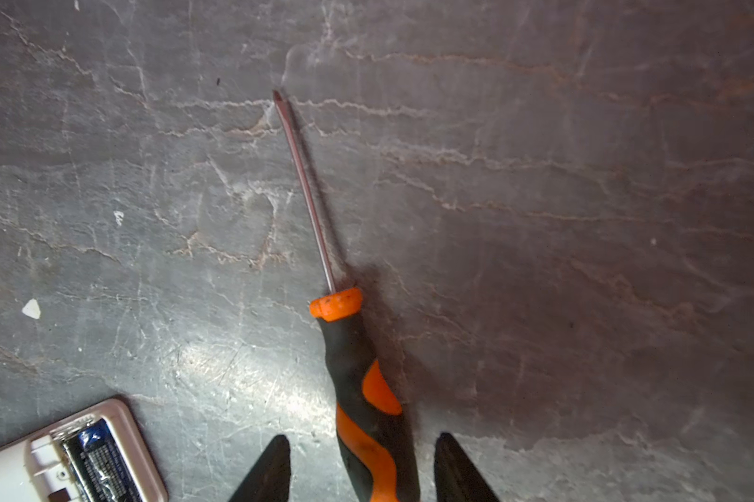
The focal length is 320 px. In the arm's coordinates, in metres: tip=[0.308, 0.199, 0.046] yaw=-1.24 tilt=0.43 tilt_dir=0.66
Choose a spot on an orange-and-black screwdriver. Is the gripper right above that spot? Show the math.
Orange-and-black screwdriver: at (364, 406)
Spot straight below the gripper: (359, 434)
Offset right in the image ≈ 0.002 m
Offset up in the image ≈ 0.008 m
Image right, in the arm's axes = (cos(yaw), sin(yaw)) = (cos(-1.24), sin(-1.24)) = (0.325, -0.946)
Image up, in the arm's axes = (-sin(yaw), cos(yaw)) = (0.946, 0.325)
Move = offset right × image right + offset up × image up = 0.002 × (0.325, -0.946) + 0.008 × (0.946, 0.325) = (0.008, 0.001) m
Target = tip + move = (0.308, 0.199) + (0.008, 0.001) = (0.316, 0.200) m
Length of the move = √(0.008² + 0.001²) = 0.008 m
Lined up (within 0.02 m)? 0.008 < 0.02, so yes
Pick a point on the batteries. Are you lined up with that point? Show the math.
Batteries: at (102, 481)
Spot straight below the gripper: (359, 434)
Offset right in the image ≈ -0.110 m
Offset up in the image ≈ -0.033 m
Image right, in the arm's axes = (cos(yaw), sin(yaw)) = (cos(-1.24), sin(-1.24)) = (0.325, -0.946)
Image up, in the arm's axes = (-sin(yaw), cos(yaw)) = (0.946, 0.325)
Move = offset right × image right + offset up × image up = -0.110 × (0.325, -0.946) + (-0.033) × (0.946, 0.325) = (-0.067, 0.093) m
Target = tip + move = (0.308, 0.199) + (-0.067, 0.093) = (0.241, 0.292) m
Length of the move = √((-0.067)² + 0.093²) = 0.115 m
Lined up (within 0.02 m)? 0.115 ≥ 0.02, so no
